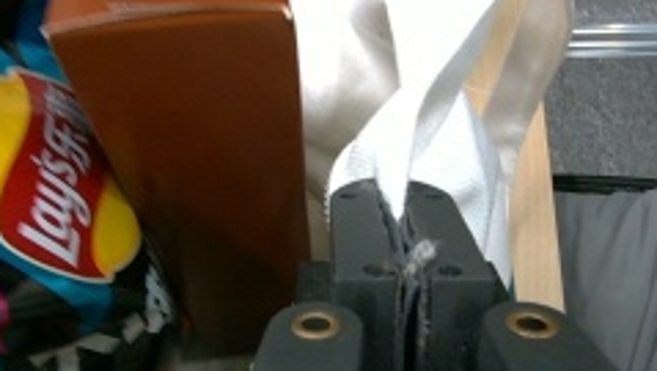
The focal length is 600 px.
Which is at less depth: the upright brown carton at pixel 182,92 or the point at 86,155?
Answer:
The upright brown carton at pixel 182,92, I think.
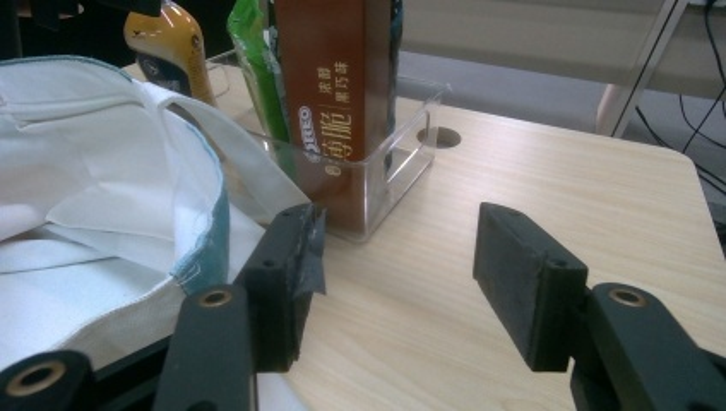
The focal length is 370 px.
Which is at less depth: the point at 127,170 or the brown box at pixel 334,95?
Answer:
The brown box at pixel 334,95, I think.
